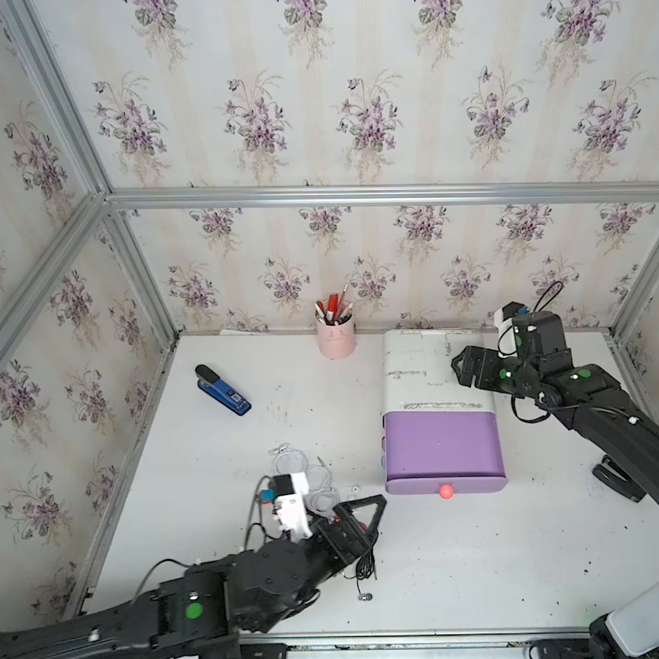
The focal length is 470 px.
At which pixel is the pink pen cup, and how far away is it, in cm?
(336, 339), 111.6 cm
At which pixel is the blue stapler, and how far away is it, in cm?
(210, 382), 107.1 cm
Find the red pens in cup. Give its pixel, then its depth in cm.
(331, 311), 113.1 cm
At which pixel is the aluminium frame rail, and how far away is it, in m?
(118, 198), 0.949 m
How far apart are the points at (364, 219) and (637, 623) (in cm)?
86.9
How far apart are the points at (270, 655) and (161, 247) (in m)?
0.87
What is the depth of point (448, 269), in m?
1.14
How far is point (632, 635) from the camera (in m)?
0.61
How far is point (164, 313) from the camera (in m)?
1.20
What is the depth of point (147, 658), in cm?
49.0
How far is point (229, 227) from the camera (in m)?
1.04
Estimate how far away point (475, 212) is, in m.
1.03
